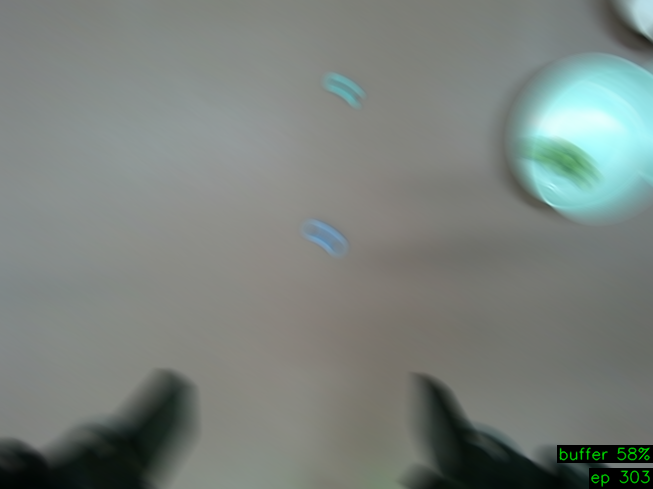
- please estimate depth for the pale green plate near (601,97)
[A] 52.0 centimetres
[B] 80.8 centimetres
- [A]
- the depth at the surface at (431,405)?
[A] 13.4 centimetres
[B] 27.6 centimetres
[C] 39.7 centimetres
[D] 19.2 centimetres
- [A]
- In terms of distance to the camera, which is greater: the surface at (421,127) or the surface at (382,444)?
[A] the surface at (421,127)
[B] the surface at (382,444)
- [B]
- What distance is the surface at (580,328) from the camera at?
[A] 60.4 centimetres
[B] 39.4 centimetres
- [A]
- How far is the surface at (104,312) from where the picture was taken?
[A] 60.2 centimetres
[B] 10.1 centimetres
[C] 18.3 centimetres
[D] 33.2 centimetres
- [A]
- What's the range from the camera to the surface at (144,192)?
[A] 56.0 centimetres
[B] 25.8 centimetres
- [A]
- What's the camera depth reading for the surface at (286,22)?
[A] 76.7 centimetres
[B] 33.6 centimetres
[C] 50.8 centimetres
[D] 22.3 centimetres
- [C]
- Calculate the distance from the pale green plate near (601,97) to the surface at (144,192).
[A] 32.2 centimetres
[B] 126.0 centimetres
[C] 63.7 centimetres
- [C]
